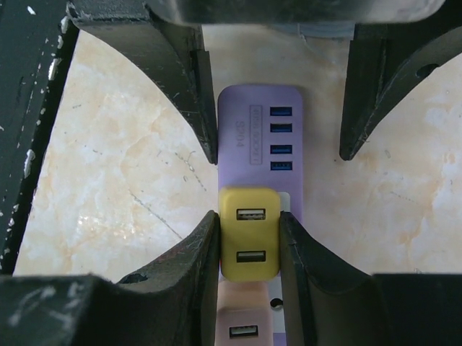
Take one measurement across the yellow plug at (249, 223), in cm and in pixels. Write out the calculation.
Physical size ≈ 3.9 cm
Opposite edges: (249, 187), (249, 280)
Size in pixels = 280 − 187 = 93 px
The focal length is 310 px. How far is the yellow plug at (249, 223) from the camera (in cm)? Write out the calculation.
Depth = focal length × physical size ÷ size in pixels = 310 × 3.9 ÷ 93 = 13.0 cm
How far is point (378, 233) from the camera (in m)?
0.214
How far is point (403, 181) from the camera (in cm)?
21.3
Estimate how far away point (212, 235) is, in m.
0.115
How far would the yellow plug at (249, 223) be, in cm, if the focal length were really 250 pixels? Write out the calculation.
Depth = focal length × physical size ÷ size in pixels = 250 × 3.9 ÷ 93 = 10.5 cm
